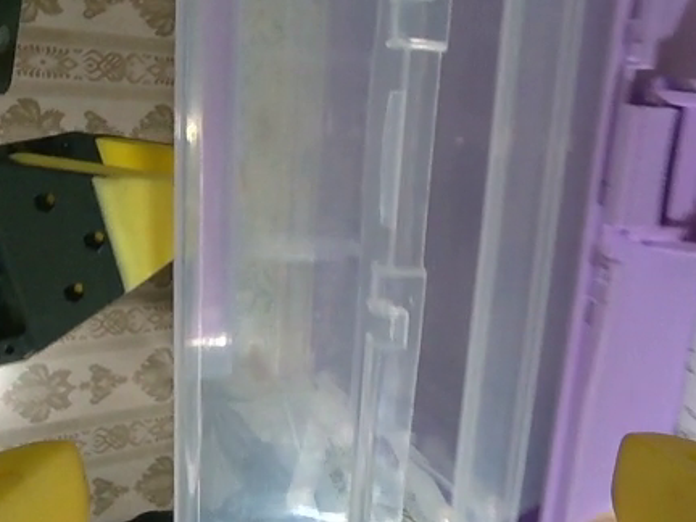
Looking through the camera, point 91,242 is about 7 inches away.
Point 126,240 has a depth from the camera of 7 inches.
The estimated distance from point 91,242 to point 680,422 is 8 inches.
